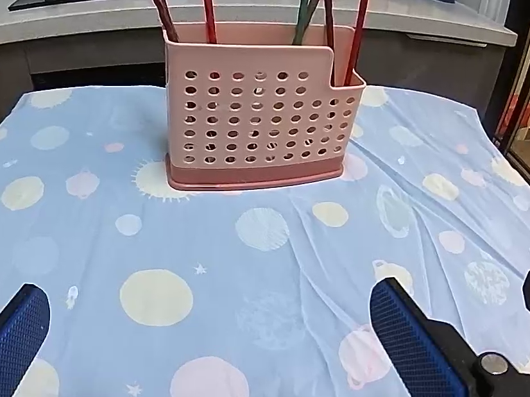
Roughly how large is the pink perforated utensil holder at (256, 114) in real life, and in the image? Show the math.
Physical span ≈ 15.9 cm
Edges: (264, 23), (267, 187)
Span in the image = √((267 − 264)² + (187 − 23)²) = 164 px
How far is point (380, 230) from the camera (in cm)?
33.9
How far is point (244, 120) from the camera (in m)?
0.341
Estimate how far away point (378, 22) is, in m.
0.767
